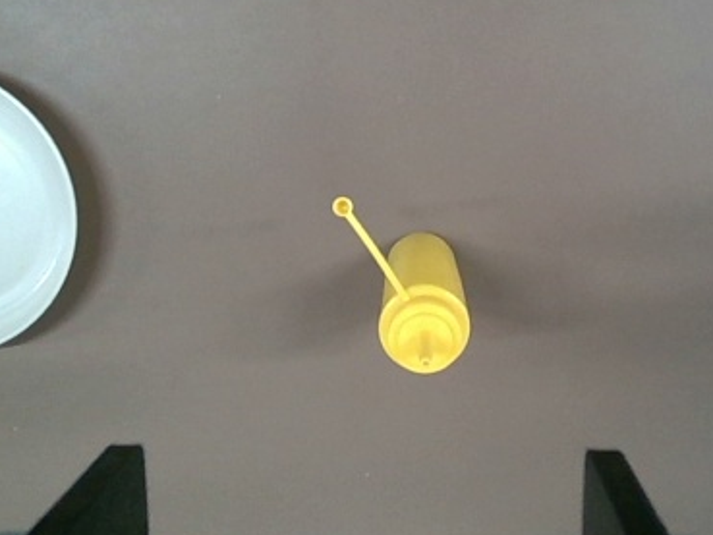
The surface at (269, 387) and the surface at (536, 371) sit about 19.2 centimeters from each other.
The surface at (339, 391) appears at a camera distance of 55.3 centimeters.
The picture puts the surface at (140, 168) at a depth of 52.3 centimeters.
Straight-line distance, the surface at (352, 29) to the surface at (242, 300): 20.3 centimeters.
